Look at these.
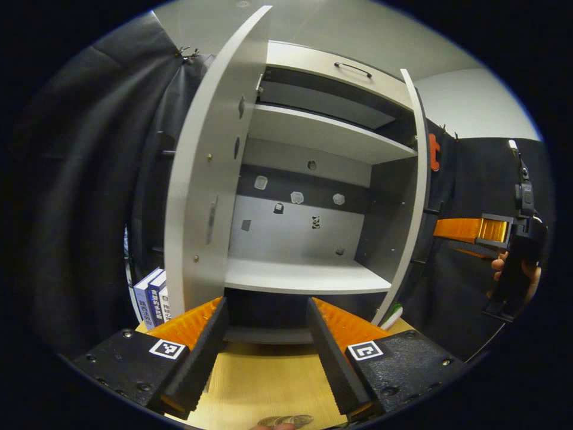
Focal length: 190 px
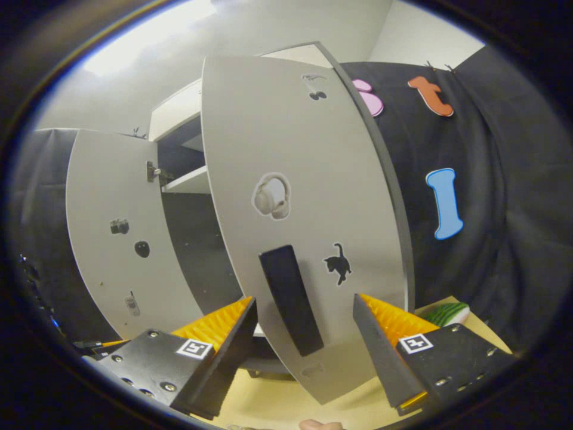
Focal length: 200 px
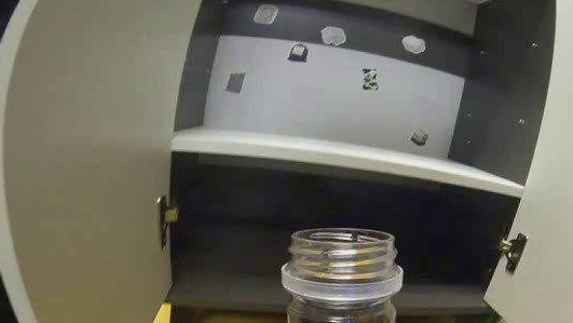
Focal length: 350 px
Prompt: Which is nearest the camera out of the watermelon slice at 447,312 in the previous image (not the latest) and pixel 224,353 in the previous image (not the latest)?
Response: Pixel 224,353 in the previous image (not the latest).

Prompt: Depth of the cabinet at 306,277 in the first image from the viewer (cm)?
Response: 45.3cm.

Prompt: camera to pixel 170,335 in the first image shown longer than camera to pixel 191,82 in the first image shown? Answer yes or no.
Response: No.

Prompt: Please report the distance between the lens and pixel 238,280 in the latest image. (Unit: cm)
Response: 37.5cm.

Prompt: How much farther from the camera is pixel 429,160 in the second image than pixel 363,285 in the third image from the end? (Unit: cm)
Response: 9.9cm.

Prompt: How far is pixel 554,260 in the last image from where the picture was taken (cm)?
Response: 28.3cm.

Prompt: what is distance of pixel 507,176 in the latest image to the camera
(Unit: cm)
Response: 43.1cm.

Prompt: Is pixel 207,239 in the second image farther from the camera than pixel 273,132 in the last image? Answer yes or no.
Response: No.

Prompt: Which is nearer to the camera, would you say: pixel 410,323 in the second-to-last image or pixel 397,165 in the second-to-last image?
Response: Pixel 410,323 in the second-to-last image.

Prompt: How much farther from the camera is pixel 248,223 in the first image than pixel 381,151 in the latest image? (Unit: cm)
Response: 16.2cm.

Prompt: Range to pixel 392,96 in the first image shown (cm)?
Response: 36.9cm.

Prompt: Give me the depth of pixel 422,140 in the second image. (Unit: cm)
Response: 52.5cm.

